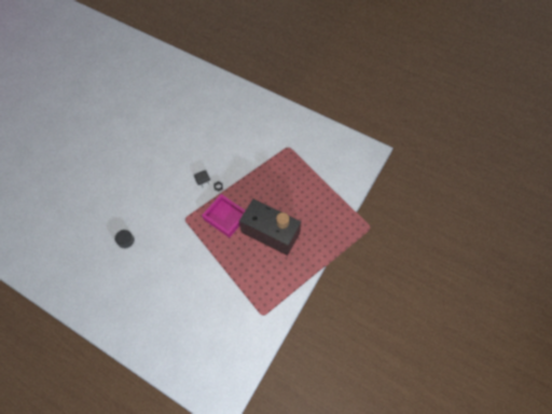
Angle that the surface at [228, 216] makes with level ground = 0 degrees
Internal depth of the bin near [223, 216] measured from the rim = 21 mm
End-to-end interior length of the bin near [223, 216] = 79 mm
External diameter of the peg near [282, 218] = 31 mm
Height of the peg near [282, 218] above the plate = 27 mm
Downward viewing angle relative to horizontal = 63 degrees
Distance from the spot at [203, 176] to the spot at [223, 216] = 136 mm
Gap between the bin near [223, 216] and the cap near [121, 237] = 189 mm
